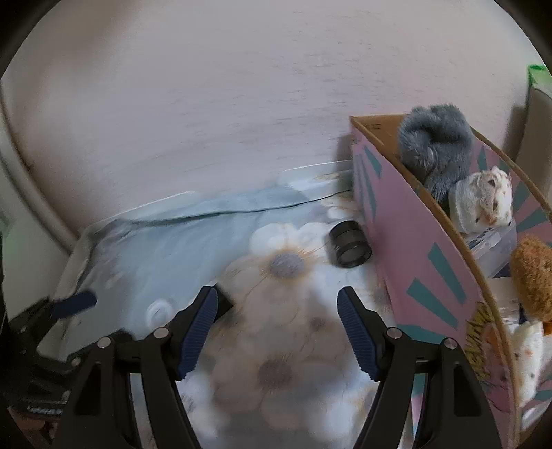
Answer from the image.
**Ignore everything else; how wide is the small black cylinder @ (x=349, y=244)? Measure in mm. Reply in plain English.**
The estimated width of the small black cylinder @ (x=349, y=244) is 31 mm.

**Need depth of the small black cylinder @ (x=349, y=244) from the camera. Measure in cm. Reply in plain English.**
The small black cylinder @ (x=349, y=244) is at a depth of 17.9 cm.

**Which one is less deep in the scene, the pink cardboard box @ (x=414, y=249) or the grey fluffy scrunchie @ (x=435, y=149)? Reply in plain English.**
Checking the pink cardboard box @ (x=414, y=249) against the grey fluffy scrunchie @ (x=435, y=149), the one with less depth is the grey fluffy scrunchie.

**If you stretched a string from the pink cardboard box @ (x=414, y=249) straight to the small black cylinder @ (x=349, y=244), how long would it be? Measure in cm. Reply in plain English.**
The Euclidean distance from the pink cardboard box @ (x=414, y=249) to the small black cylinder @ (x=349, y=244) measures 6.3 cm.

